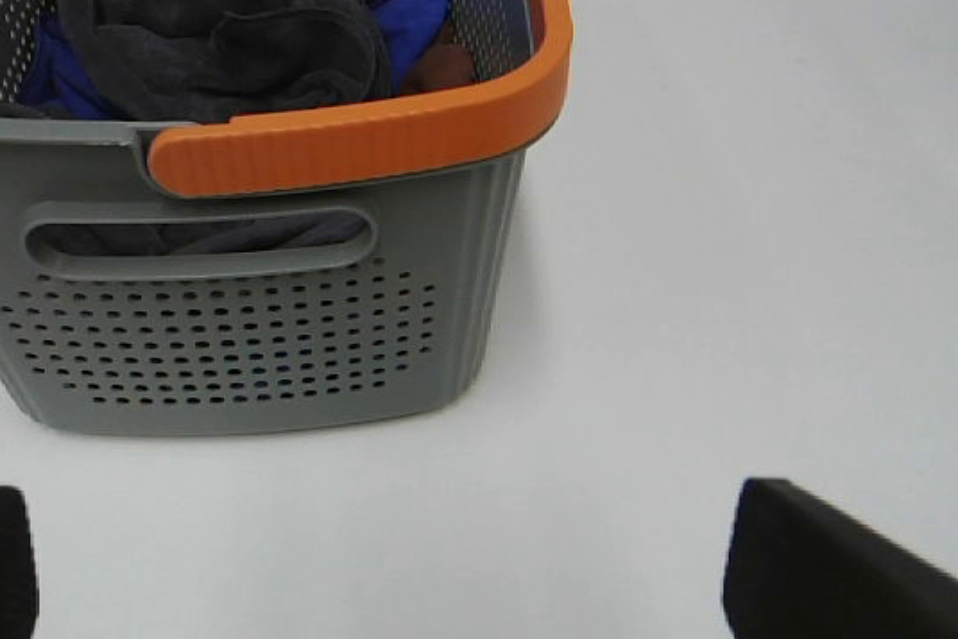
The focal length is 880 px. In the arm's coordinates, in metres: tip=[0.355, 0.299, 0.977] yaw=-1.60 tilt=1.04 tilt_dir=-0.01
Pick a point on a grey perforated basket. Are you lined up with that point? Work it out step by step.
Grey perforated basket: pixel (242, 317)
Going straight down, the gripper lands: below the image
Offset right in the image ≈ -0.056 m
Offset up in the image ≈ 0.163 m
Image right, in the arm's axes = (cos(yaw), sin(yaw)) = (cos(-1.60), sin(-1.60)) = (-0.029, -1.000)
Image up, in the arm's axes = (-sin(yaw), cos(yaw)) = (1.000, -0.029)
Move = offset right × image right + offset up × image up = -0.056 × (-0.029, -1.000) + 0.163 × (1.000, -0.029) = (0.165, 0.051) m
Goal = tip + move = (0.355, 0.299) + (0.165, 0.051) = (0.520, 0.350) m
Length of the move = √(0.165² + 0.051²) = 0.173 m
Lined up (within 0.02 m)? 0.173 ≥ 0.02, so no
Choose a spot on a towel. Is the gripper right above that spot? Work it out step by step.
Towel: pixel (224, 24)
Going straight down, the gripper lands: below the image
Offset right in the image ≈ -0.086 m
Offset up in the image ≈ 0.368 m
Image right, in the arm's axes = (cos(yaw), sin(yaw)) = (cos(-1.60), sin(-1.60)) = (-0.029, -1.000)
Image up, in the arm's axes = (-sin(yaw), cos(yaw)) = (1.000, -0.029)
Move = offset right × image right + offset up × image up = -0.086 × (-0.029, -1.000) + 0.368 × (1.000, -0.029) = (0.370, 0.075) m
Goal = tip + move = (0.355, 0.299) + (0.370, 0.075) = (0.725, 0.374) m
Length of the move = √(0.370² + 0.075²) = 0.378 m
Lined up (within 0.02 m)? 0.378 ≥ 0.02, so no
